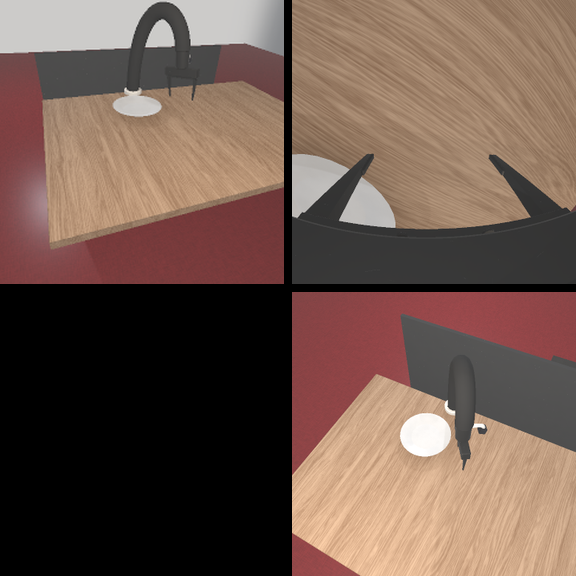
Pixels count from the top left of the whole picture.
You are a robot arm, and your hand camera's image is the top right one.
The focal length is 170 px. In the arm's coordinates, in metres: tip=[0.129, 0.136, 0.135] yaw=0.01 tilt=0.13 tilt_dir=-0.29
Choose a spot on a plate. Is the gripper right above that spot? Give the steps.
Plate: pixel (312, 180)
Going straight down, the gripper lands at: (424, 134)
Gap right in the image ≈ -0.162 m
Gap up in the image ≈ -0.067 m
Image right, in the arm's axes = (cos(yaw), sin(yaw)) = (cos(0.01), sin(0.01)) = (1.000, 0.010)
Image up, in the arm's axes = (-sin(yaw), cos(yaw)) = (-0.010, 1.000)
Move = gap right × image right + gap up × image up = -0.162 × (1.000, 0.010) + (-0.067) × (-0.010, 1.000) = (-0.161, -0.069) m
Goal = tip + move = (0.129, 0.136) + (-0.161, -0.069) = (-0.032, 0.067) m
Distance to move = √((-0.161)² + (-0.069)²) = 0.175 m
Lined up (within 0.02 m)? 0.175 ≥ 0.02, so no
